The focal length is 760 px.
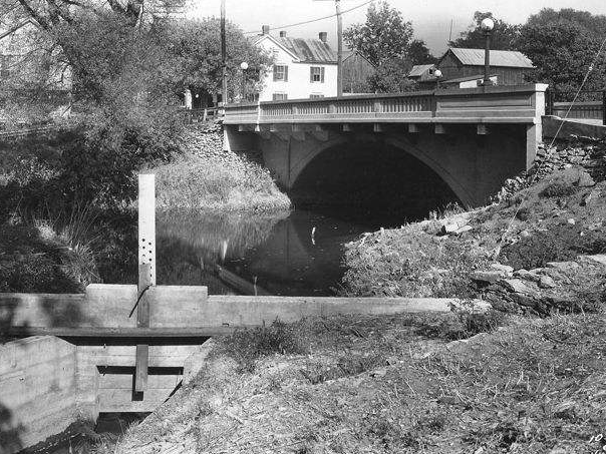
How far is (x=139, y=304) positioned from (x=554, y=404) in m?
6.61

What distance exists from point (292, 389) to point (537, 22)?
75839 millimetres

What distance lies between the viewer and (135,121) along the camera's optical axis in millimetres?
27691

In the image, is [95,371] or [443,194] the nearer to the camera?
[95,371]

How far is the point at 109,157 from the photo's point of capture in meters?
21.0

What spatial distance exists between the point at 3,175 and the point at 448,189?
17503 millimetres

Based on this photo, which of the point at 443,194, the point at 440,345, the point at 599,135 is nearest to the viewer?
the point at 440,345

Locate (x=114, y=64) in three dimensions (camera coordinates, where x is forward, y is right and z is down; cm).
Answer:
(2680, -668, -577)

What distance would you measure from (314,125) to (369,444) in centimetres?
2393

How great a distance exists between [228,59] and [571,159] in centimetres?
3920

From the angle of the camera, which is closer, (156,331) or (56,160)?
(156,331)

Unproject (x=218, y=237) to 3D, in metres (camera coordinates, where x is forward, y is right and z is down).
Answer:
(26.14, -2.92, 0.35)

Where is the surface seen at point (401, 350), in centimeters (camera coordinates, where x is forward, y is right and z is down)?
(760, 98, 123)

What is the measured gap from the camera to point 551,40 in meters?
61.8

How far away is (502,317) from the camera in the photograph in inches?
319

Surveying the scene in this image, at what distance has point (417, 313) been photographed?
382 inches

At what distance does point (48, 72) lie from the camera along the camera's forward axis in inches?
1055

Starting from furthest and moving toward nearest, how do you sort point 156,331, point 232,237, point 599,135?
1. point 232,237
2. point 599,135
3. point 156,331

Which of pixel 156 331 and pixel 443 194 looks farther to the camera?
pixel 443 194

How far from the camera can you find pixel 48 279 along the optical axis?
14.0 meters

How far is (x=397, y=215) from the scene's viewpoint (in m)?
29.8

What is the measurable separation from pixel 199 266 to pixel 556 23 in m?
52.1

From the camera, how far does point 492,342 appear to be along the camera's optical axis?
23.0ft
